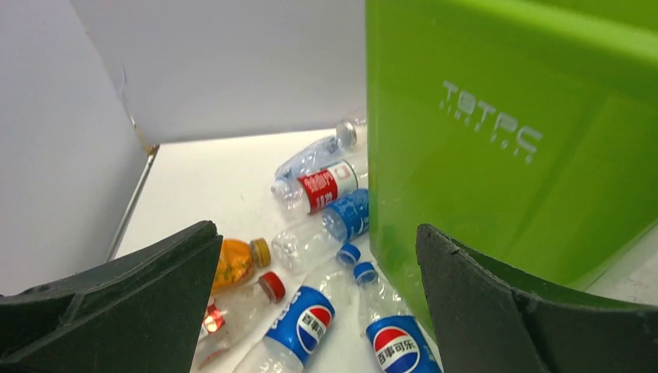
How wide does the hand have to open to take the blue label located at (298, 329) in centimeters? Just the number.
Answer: 7.2
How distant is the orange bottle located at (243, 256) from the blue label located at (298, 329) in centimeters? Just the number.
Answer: 13.9
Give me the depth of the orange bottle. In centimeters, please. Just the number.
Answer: 46.5
